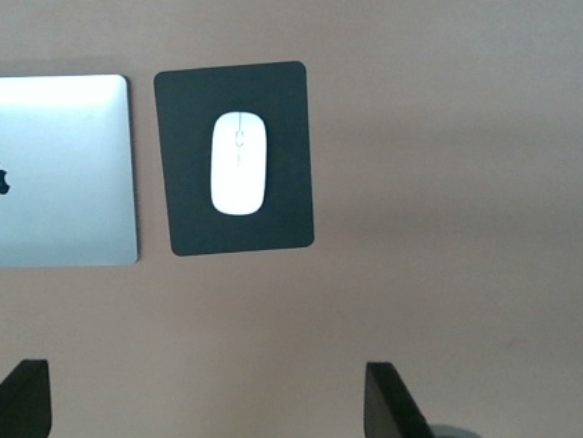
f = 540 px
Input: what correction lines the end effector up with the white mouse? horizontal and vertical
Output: 0.7 cm right and 3.6 cm up.
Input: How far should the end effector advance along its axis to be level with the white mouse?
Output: 41.5 cm.
